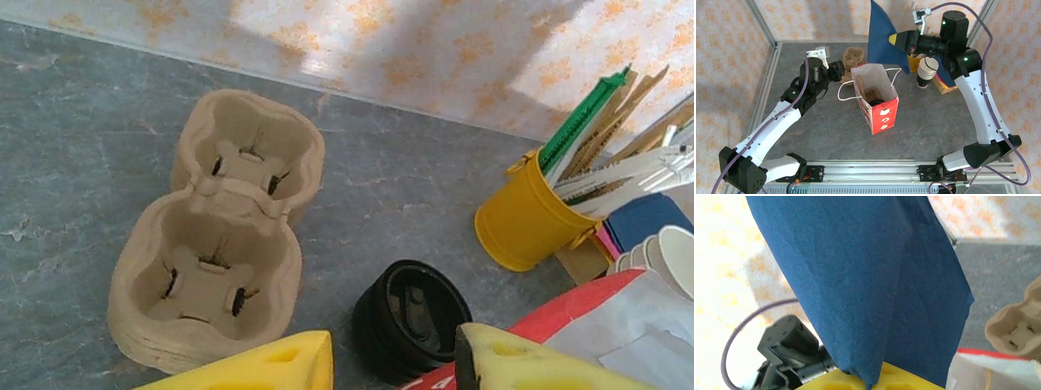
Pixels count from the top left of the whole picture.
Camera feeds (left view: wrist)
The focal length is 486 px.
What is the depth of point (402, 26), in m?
0.563
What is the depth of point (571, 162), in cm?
51.9
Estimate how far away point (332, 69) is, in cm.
59.3
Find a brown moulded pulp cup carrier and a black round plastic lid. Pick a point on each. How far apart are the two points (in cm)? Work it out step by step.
Brown moulded pulp cup carrier: pixel (216, 232), depth ≈ 33.1 cm
Black round plastic lid: pixel (409, 318), depth ≈ 38.4 cm
Difference across the image ≈ 15.4 cm
Depth difference = 38.4 − 33.1 = 5.3 cm
Distance = √(difference across the image² + depth difference²) = √(15.4² + 5.3²) = 16.3 cm
